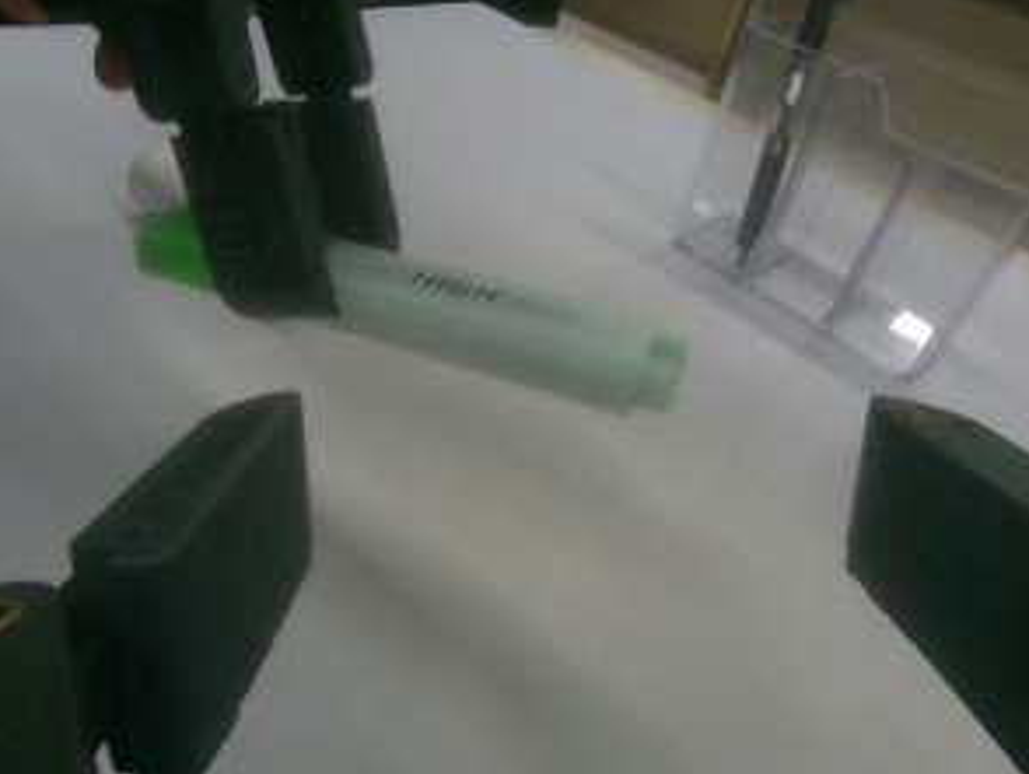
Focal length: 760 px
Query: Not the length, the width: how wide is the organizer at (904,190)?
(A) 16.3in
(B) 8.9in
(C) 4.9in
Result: (C)
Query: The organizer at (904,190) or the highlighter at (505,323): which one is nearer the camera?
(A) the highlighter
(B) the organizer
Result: (A)
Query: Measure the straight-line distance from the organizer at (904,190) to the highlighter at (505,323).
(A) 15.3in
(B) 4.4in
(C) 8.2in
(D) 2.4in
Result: (C)
